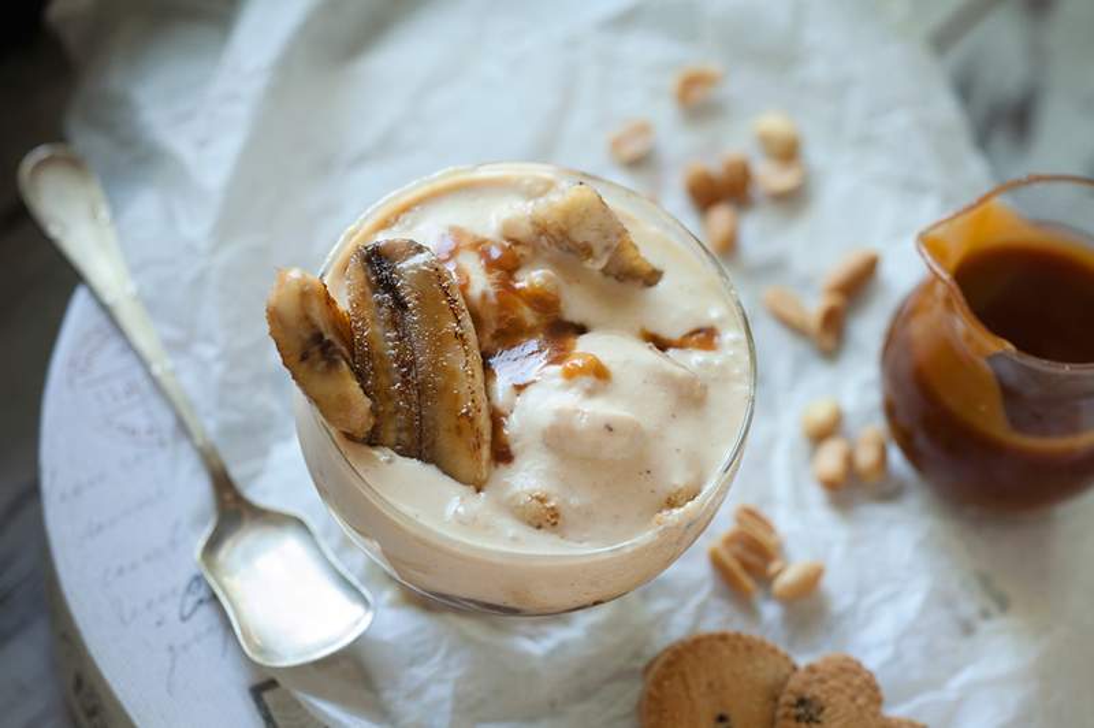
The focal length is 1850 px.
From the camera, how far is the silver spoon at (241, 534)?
~43.8 centimeters
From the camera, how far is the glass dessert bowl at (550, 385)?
~37.4 centimeters
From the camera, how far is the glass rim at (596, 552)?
~36.5 centimeters
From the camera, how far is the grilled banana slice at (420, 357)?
~36.7 centimeters
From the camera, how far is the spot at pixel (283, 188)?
~50.0 centimeters
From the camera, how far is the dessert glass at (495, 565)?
~36.5 centimeters
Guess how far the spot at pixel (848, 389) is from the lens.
~49.1 centimeters
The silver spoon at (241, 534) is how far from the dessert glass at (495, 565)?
~9.6 centimeters
